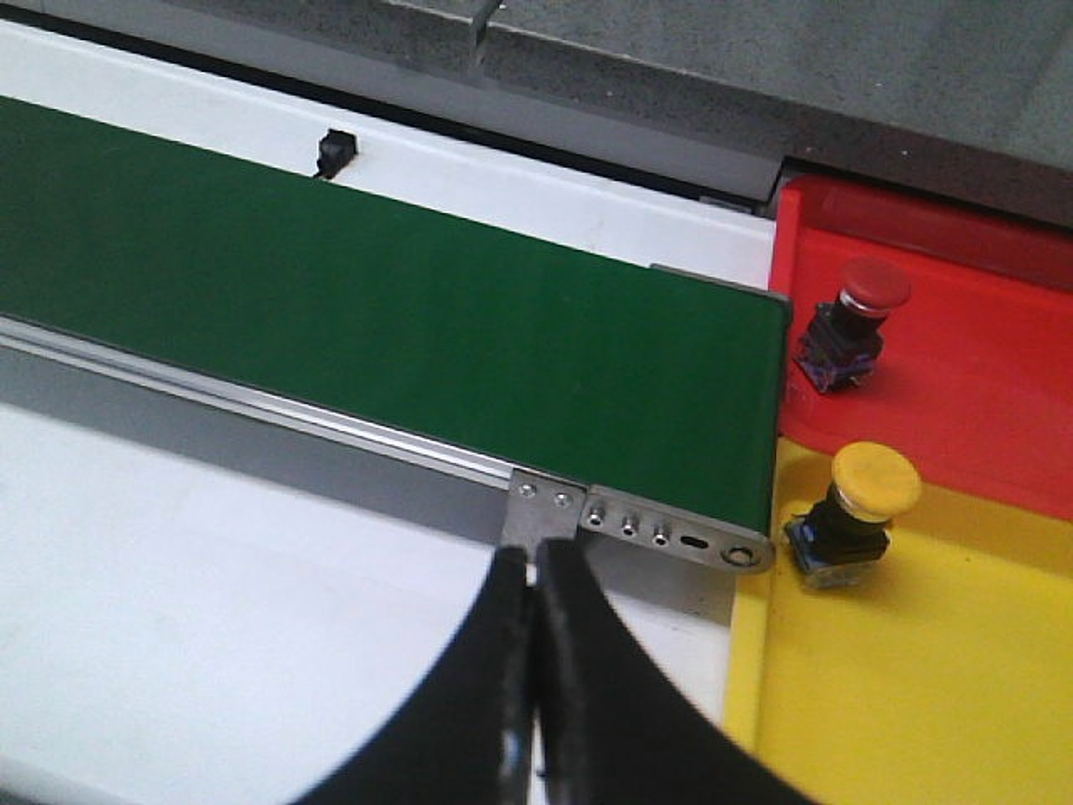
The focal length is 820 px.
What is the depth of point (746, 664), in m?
0.35
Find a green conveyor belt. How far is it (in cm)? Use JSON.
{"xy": [515, 347], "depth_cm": 39.5}
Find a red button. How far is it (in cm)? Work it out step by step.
Position in the image: (874, 280)
Endpoints: (844, 283), (909, 283)
Size in pixels = 909 - 844 = 65 px
Real size ~ 3.5 cm
Distance = focal length * real size / size in pixels = 820 * 3.5 / 65 = 44.2 cm
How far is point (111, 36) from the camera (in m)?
0.67
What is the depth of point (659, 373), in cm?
39.4
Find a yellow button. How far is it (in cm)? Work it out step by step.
Position in the image: (877, 482)
Endpoints: (861, 441), (892, 517)
Size in pixels = sqrt((892 - 861)**2 + (517 - 441)**2) = 82 px
Real size ~ 3.6 cm
Distance = focal length * real size / size in pixels = 820 * 3.6 / 82 = 36.0 cm
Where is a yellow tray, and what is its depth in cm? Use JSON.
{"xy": [911, 686], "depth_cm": 37.3}
